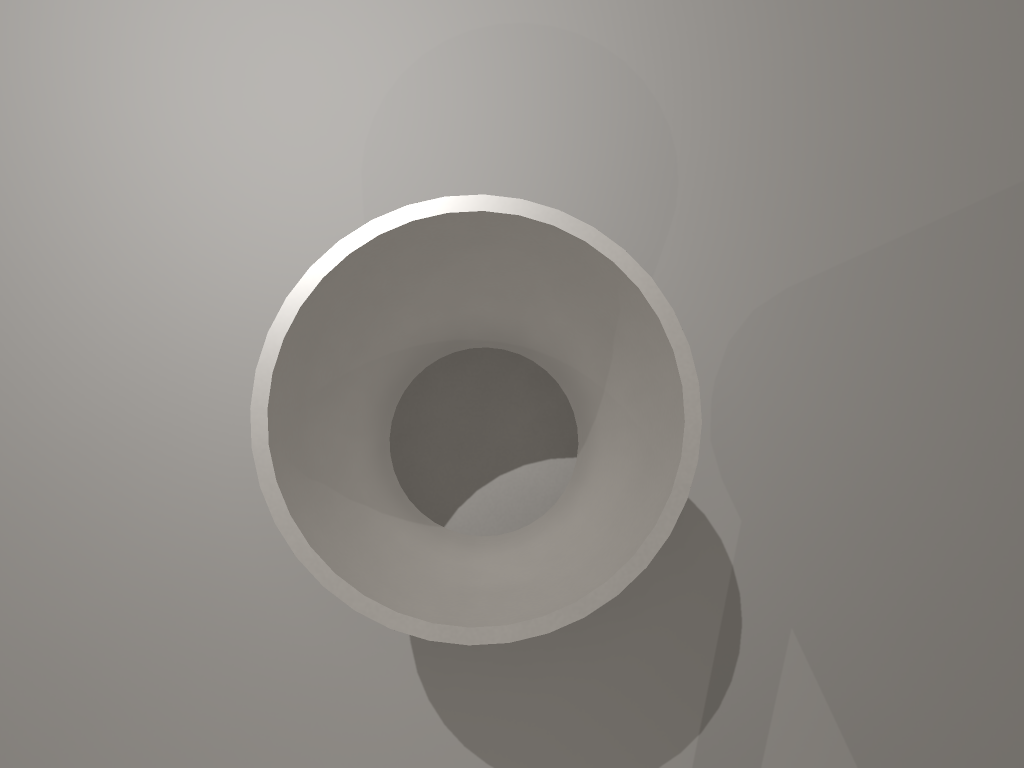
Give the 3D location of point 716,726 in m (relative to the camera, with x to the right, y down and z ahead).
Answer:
(0.053, 0.089, 0.290)

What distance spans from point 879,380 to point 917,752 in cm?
9.7

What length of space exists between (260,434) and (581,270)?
67 millimetres

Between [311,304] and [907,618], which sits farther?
[907,618]

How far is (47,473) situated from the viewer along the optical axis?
0.967ft

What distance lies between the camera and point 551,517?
280mm

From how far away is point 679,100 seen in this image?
12.07 inches

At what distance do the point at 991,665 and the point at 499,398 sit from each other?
146 mm

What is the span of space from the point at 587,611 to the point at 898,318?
0.152 meters

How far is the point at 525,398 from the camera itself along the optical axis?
0.294m

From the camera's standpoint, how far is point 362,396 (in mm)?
258

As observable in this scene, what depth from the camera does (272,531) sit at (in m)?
0.294

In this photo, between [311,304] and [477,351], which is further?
[477,351]

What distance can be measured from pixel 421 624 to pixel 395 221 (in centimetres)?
7.1

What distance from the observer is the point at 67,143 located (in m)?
0.303

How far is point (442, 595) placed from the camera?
21.5 cm

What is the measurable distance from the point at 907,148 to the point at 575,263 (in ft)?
0.460

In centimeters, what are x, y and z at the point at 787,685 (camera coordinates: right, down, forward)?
(7.2, 7.8, 29.2)

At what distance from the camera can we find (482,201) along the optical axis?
0.200 metres

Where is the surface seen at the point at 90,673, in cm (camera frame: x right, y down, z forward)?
(-10.9, 7.5, 29.0)
